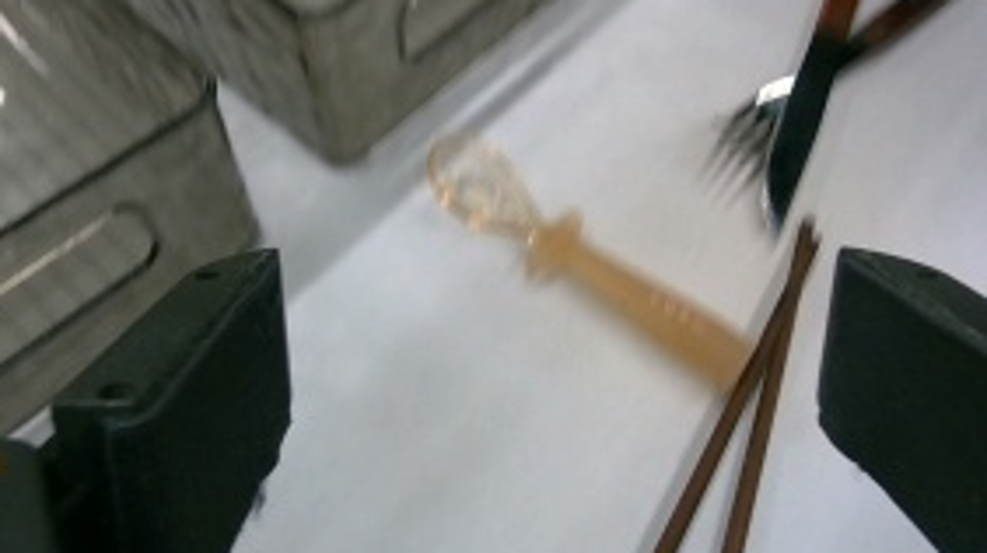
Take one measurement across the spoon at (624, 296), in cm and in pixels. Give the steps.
True size ≈ 13.5 cm
Endpoints: (431, 150), (732, 378)
Size in pixels = √((732 − 431)² + (378 − 150)²) = 378 px
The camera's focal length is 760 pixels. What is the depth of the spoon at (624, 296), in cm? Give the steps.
Depth = focal length × true size ÷ size in pixels = 760 × 13.5 ÷ 378 = 27.1 cm
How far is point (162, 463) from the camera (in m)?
0.066
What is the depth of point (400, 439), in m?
0.232
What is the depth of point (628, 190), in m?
0.284
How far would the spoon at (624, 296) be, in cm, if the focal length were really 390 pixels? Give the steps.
Depth = focal length × true size ÷ size in pixels = 390 × 13.5 ÷ 378 = 13.9 cm
